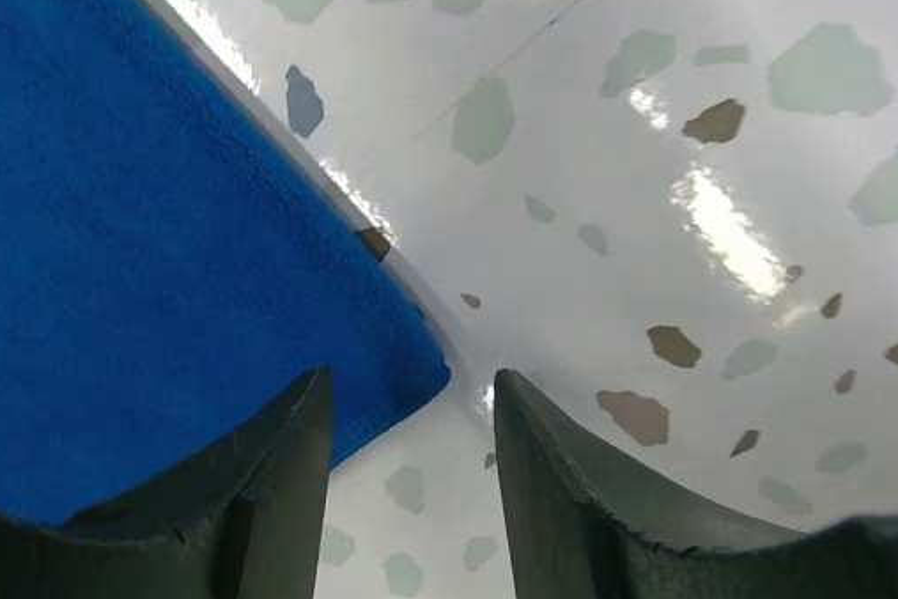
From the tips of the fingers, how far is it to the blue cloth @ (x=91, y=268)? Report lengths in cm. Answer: 9.5 cm
